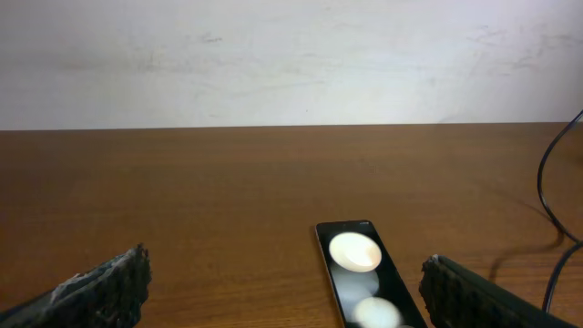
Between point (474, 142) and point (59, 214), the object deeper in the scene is point (474, 142).
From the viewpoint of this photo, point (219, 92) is five hundred seventy-five millimetres away.
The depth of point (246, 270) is three hundred two millimetres.
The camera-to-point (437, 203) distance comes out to four hundred thirteen millimetres.
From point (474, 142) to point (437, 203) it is two hundred sixty-eight millimetres.
